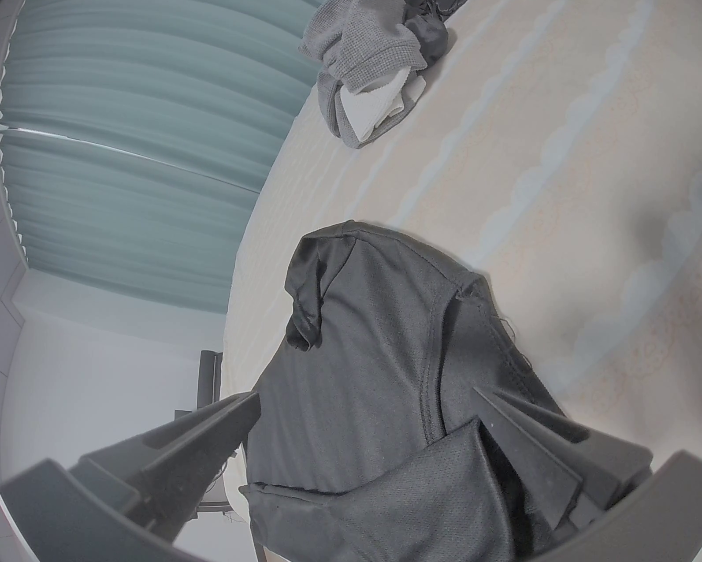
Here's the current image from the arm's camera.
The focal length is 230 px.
Camera distance of the point at x=191, y=386?
A: 35.0 inches
B: 75.0 inches
Answer: B
Camera distance of the point at x=526, y=366?
A: 3.3 inches
B: 5.7 inches
C: 9.9 inches
D: 1.9 inches
Answer: A
Camera distance of the point at x=451, y=436?
A: 4.1 inches
B: 6.6 inches
Answer: A
Camera distance of the point at x=170, y=230?
A: 61.1 inches
B: 40.0 inches
Answer: A
Camera distance of the point at x=319, y=447?
A: 8.0 inches
B: 14.2 inches
Answer: A
Camera distance of the point at x=360, y=377?
A: 7.0 inches
B: 10.0 inches
Answer: A
How distant is the point at x=191, y=386 from the point at x=526, y=366?
A: 106.0 inches
B: 47.2 inches
C: 31.5 inches
D: 70.7 inches
Answer: A
distance camera the point at x=533, y=274
A: 3.7 inches
B: 1.7 inches
Answer: A
